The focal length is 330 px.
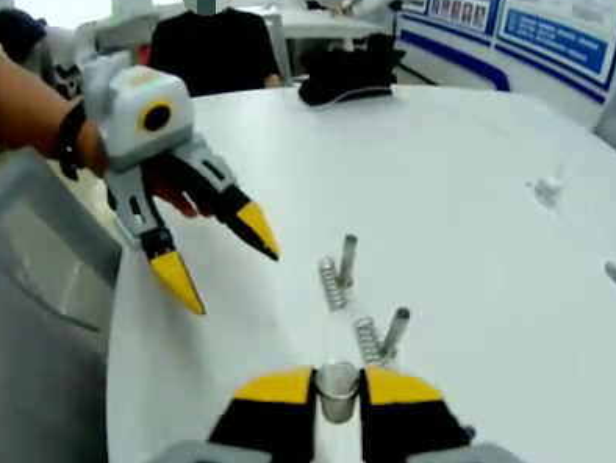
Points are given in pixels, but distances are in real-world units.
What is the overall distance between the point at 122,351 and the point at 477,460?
0.287 metres

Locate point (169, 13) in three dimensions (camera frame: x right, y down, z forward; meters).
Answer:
(-1.961, -2.884, 3.447)

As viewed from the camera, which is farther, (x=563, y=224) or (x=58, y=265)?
(x=58, y=265)

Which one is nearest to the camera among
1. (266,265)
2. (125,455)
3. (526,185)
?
(125,455)

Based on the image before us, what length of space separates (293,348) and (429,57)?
3901 mm

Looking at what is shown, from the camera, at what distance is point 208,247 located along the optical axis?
345 mm

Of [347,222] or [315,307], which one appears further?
[347,222]

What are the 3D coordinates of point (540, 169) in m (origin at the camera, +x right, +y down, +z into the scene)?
(0.432, -0.112, 0.496)

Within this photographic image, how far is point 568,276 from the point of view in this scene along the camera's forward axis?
30.7 cm

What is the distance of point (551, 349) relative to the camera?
24.0cm

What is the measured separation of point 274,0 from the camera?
11.826ft

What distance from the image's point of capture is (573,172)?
0.498 metres

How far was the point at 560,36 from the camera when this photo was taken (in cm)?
151.1

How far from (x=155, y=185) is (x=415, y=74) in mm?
4135

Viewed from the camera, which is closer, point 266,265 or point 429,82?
point 266,265

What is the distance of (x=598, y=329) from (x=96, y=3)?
5293 millimetres

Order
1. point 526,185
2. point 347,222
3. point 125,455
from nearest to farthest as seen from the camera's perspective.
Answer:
point 125,455, point 347,222, point 526,185

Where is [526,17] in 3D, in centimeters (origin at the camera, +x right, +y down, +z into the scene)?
(167.8, -167.5, 174.7)

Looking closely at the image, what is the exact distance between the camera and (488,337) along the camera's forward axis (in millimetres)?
259

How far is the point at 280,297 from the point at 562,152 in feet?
2.291

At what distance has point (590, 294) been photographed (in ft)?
0.926

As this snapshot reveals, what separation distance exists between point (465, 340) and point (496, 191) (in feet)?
0.907

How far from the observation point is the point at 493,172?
18.66 inches
